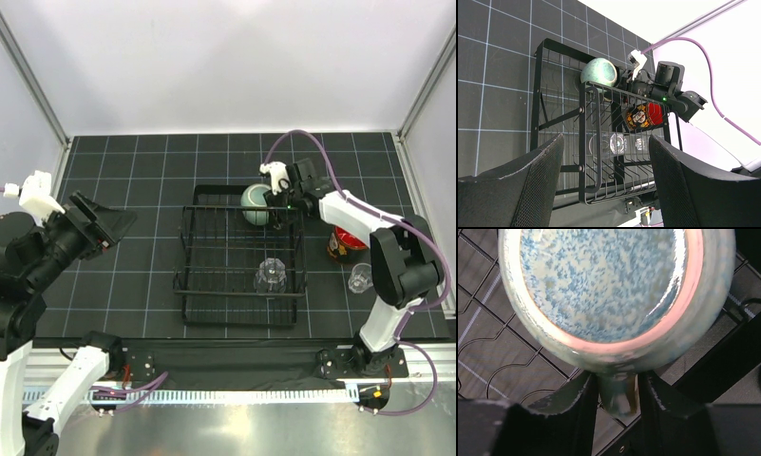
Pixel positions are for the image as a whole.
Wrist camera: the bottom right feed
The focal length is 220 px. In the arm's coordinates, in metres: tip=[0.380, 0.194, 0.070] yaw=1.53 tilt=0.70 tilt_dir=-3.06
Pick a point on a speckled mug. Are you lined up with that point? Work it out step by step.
Speckled mug: at (611, 278)
Going straight down, the gripper lands at: (618, 366)
Error right in the image ≈ 0.005 m (measured in the arm's xy plane; from this camera angle, the point appears left of the landing spot)
Error up in the image ≈ 0.051 m
Image right, in the arm's axes = (cos(yaw), sin(yaw)) = (cos(1.53), sin(1.53)) = (0.041, 0.999)
Image up, in the arm's axes = (-sin(yaw), cos(yaw)) = (-0.999, 0.041)
Move = error right × image right + error up × image up = 0.005 × (0.041, 0.999) + 0.051 × (-0.999, 0.041) = (-0.051, 0.007) m
Goal = tip + move = (0.380, 0.194) + (-0.051, 0.007) = (0.329, 0.201) m
Distance to move = √((-0.051)² + 0.007²) = 0.051 m
Lined up (within 0.02 m)? 0.051 ≥ 0.02, so no
